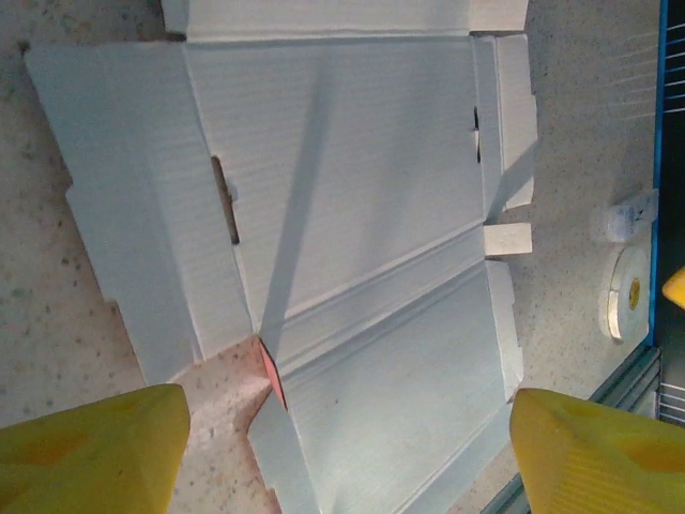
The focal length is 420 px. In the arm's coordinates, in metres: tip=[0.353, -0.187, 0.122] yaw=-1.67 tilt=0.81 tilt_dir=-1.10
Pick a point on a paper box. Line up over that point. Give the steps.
Paper box: pixel (343, 214)
Spot straight below the gripper: (180, 323)
Gap right in the picture ≈ 0.089 m
Gap up in the picture ≈ 0.047 m
Picture right, in the arm's axes = (cos(yaw), sin(yaw)) = (cos(-1.67), sin(-1.67)) = (-0.099, -0.995)
Picture up, in the arm's axes = (-sin(yaw), cos(yaw)) = (0.995, -0.099)
Move = gap right * picture right + gap up * picture up = 0.089 * (-0.099, -0.995) + 0.047 * (0.995, -0.099) = (0.038, -0.093) m
New position = tip + move = (0.353, -0.187) + (0.038, -0.093) = (0.391, -0.280) m
Distance to move = sqrt(0.038^2 + (-0.093)^2) = 0.100 m
Already lined up (within 0.02 m)? 0.100 >= 0.02, so no
